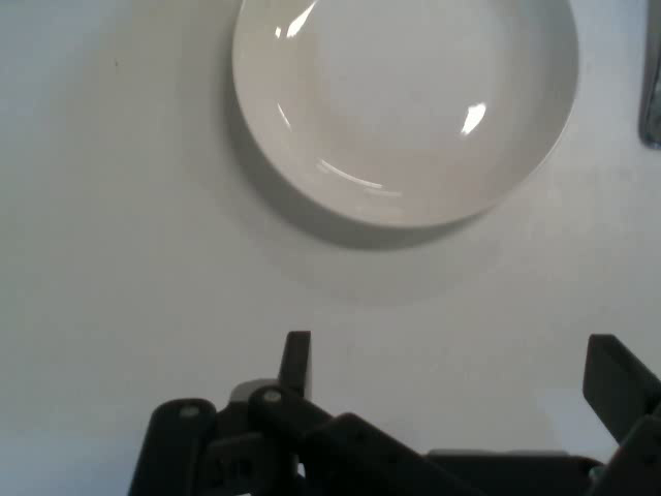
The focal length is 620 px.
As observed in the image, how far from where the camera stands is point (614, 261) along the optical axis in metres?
0.334

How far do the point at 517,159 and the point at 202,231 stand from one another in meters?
0.169

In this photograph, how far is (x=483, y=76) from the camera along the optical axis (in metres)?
0.341

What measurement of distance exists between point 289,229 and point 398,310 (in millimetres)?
72

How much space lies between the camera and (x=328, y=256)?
333 mm

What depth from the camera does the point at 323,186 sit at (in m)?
0.323

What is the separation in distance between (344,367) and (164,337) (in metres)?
0.095

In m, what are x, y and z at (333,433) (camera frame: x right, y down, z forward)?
(0.000, 0.032, 0.109)

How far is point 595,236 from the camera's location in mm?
336

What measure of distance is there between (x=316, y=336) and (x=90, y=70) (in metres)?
0.189

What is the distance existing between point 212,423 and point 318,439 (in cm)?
2.2

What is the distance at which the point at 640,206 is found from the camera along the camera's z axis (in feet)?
1.109

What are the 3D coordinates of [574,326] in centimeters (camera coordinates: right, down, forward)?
(12.8, 4.1, 33.1)

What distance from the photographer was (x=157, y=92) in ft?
1.119

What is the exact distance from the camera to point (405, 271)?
33.2 cm

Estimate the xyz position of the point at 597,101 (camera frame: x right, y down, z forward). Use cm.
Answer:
(14.5, -7.9, 34.4)

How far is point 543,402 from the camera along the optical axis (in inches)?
12.84

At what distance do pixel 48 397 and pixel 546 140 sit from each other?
0.287m
